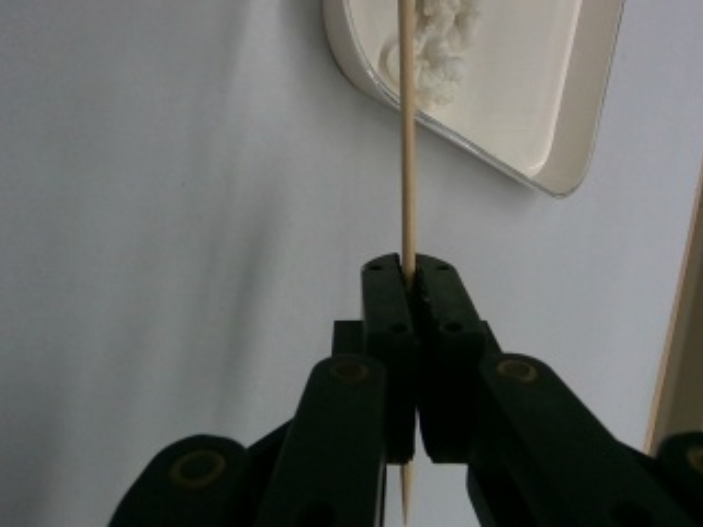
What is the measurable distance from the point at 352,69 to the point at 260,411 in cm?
10.1

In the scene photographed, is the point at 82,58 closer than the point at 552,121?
Yes

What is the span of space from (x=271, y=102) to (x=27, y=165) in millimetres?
59

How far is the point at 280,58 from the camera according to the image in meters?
0.130

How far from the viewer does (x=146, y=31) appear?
10.8 cm

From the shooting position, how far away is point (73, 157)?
0.101 m

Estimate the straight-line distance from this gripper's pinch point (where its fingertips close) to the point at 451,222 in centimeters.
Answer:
8.1

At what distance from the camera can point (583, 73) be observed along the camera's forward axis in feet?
0.713

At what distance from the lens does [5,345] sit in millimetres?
97

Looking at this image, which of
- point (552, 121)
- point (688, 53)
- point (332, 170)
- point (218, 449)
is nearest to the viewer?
point (218, 449)

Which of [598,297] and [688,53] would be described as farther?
[688,53]

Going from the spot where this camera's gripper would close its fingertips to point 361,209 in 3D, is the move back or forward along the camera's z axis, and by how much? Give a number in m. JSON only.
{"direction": "forward", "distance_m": 0.042}

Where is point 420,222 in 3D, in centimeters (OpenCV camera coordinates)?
(2.5, -1.5, 17.3)

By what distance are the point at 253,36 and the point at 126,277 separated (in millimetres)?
69

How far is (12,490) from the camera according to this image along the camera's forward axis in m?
0.101

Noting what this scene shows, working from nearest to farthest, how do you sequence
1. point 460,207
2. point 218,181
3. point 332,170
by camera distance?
point 218,181 < point 332,170 < point 460,207

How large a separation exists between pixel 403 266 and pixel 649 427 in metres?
0.379

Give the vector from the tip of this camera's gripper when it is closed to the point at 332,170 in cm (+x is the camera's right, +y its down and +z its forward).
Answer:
(-1.7, -3.5, 3.3)

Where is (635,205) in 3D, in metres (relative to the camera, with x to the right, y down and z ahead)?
(0.182, -0.037, 0.299)

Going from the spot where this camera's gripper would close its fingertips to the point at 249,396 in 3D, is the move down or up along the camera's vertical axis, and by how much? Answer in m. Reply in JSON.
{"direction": "down", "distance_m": 0.031}

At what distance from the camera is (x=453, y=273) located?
9.5 centimetres

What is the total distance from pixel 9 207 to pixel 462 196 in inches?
5.71

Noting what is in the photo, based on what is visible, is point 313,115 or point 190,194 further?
point 313,115

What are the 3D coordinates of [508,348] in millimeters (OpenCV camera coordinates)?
(74, 40, 222)

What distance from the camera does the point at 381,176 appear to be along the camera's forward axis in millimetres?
159

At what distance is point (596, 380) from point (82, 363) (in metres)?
0.286

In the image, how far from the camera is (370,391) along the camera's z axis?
6.5 cm
